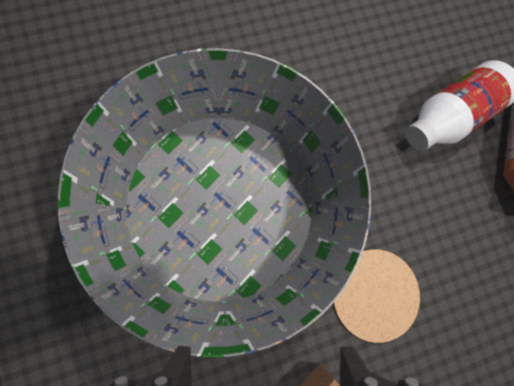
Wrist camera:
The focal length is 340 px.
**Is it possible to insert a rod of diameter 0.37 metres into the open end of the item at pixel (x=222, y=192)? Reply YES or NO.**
NO

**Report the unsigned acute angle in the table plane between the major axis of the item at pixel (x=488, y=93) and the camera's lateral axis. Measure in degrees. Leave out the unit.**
34

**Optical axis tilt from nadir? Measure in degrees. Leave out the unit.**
11

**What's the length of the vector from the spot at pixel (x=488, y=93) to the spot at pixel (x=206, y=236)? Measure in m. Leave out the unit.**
0.32

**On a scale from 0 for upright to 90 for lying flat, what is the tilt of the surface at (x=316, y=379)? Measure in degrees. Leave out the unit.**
0

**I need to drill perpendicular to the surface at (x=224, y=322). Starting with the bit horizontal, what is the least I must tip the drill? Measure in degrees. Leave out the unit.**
14

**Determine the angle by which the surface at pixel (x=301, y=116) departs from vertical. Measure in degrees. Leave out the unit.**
13

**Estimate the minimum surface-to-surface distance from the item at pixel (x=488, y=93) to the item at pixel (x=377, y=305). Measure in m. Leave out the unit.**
0.11

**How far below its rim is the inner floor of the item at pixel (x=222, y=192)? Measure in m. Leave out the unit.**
0.09

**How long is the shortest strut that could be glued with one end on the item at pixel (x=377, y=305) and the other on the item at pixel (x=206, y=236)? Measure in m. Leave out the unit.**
0.04

